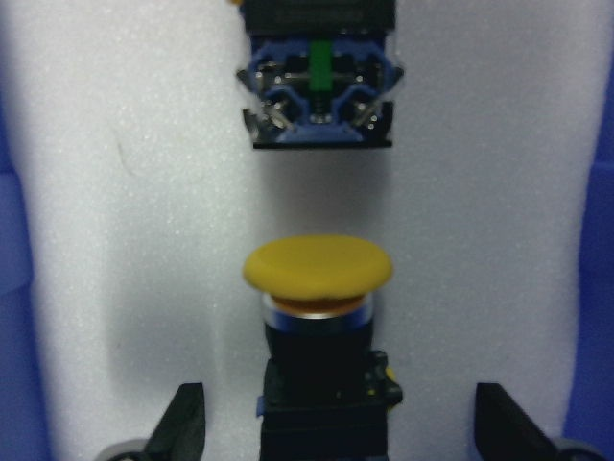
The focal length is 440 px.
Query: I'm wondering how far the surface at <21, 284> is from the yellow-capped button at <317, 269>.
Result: 3.4 inches
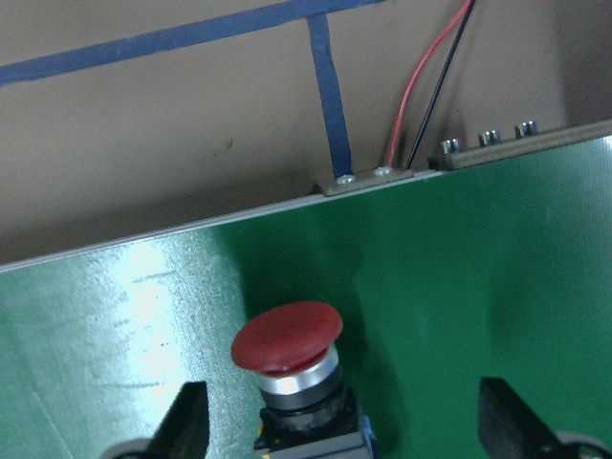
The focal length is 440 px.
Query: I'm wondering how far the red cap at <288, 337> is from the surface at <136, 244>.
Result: 2.7 inches
